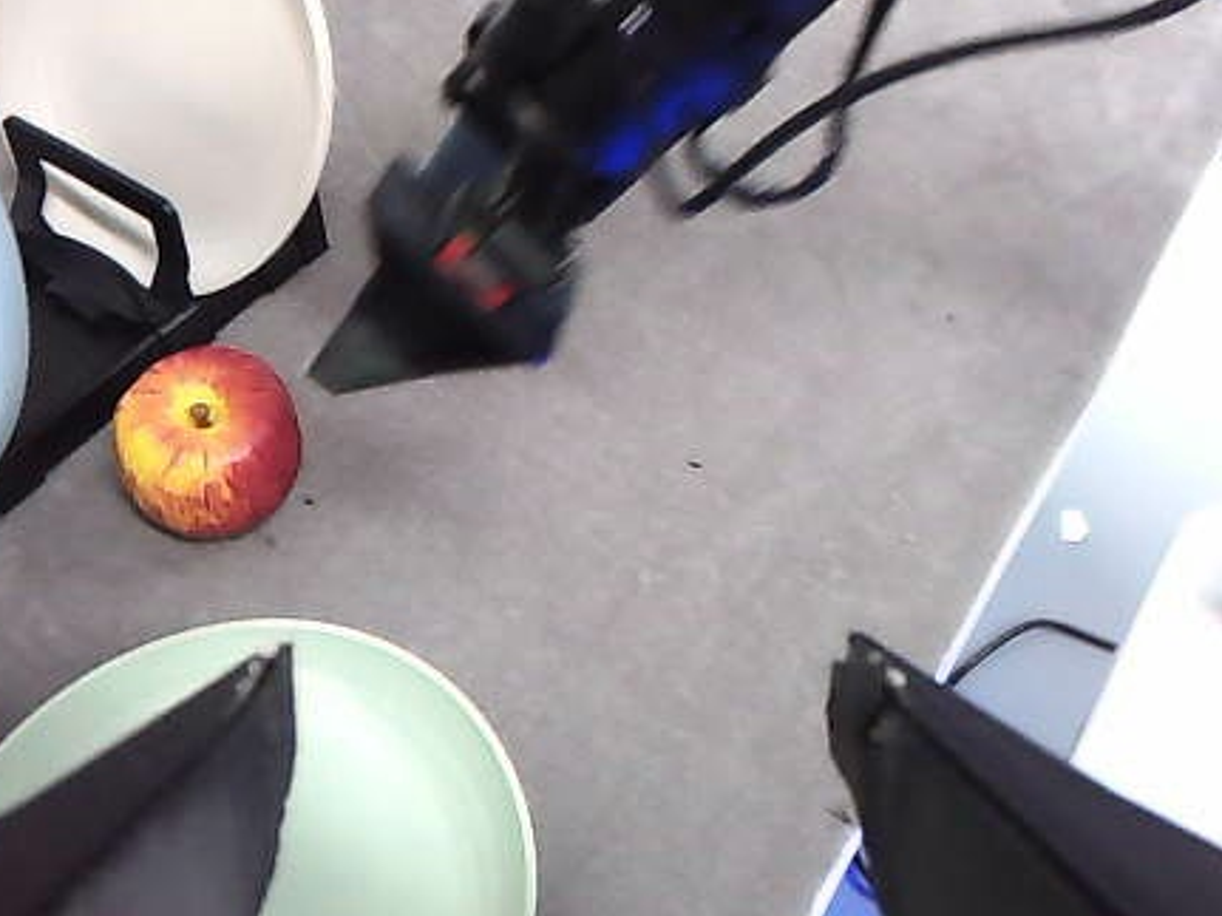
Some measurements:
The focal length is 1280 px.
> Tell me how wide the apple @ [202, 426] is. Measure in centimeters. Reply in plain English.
roughly 6.8 centimeters
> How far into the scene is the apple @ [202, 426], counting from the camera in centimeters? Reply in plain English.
Close to 49.7 centimeters.
